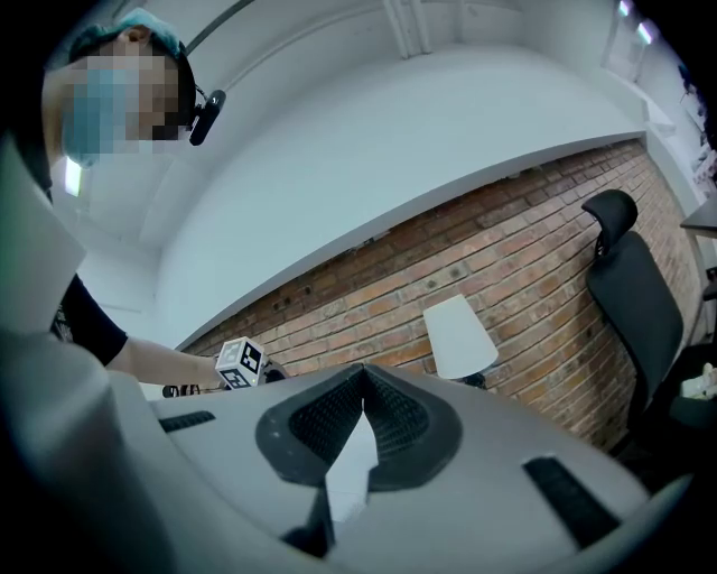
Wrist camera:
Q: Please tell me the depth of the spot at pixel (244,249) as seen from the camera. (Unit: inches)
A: 25.9 in
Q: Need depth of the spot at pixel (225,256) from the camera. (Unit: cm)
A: 70.8 cm
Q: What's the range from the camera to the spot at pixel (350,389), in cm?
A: 8.6 cm
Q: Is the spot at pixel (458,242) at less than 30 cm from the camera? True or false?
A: false
